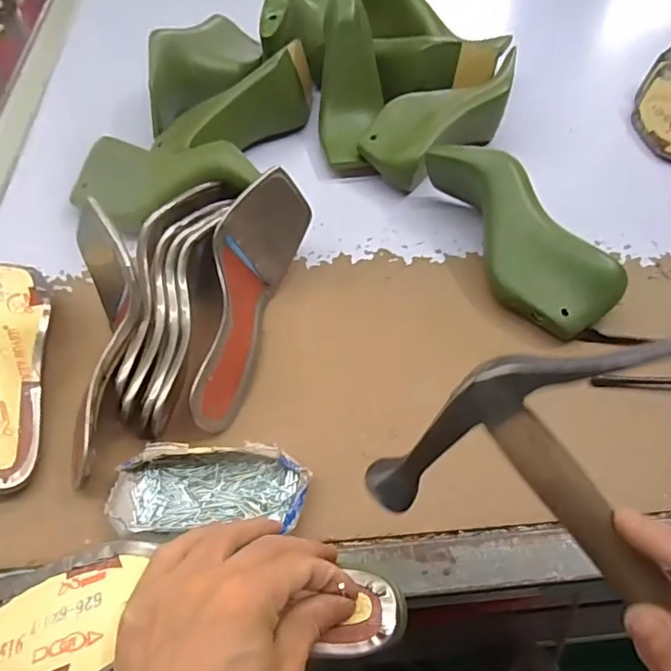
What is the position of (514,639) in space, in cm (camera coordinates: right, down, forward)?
(21.2, 36.0, 57.9)

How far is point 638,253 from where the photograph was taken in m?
0.55

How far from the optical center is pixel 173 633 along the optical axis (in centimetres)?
21.7

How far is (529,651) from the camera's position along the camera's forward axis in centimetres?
55.8

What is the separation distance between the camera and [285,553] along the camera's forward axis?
0.26 m

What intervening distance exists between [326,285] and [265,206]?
92 mm

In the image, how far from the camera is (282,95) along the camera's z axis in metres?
0.64

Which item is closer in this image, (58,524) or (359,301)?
(58,524)

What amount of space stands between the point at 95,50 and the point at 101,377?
24.25 inches

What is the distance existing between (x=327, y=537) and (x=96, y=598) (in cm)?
16.0

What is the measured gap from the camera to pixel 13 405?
0.41 m

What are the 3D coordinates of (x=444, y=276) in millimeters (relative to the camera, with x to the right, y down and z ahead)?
(109, -56, 530)

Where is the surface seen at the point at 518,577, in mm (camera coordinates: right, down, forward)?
(127, 168, 342)

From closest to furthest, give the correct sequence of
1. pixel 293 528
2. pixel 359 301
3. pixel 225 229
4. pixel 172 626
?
pixel 172 626 < pixel 293 528 < pixel 225 229 < pixel 359 301

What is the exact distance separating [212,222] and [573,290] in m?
0.32

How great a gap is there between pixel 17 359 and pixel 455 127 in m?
0.47

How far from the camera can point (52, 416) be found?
42.4 cm

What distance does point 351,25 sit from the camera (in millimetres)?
615

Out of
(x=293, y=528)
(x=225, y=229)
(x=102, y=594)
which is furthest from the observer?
(x=225, y=229)

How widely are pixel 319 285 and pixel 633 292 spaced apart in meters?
0.31

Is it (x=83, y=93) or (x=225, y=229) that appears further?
(x=83, y=93)

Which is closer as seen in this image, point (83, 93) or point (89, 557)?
point (89, 557)

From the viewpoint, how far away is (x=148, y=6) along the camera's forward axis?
0.91 meters
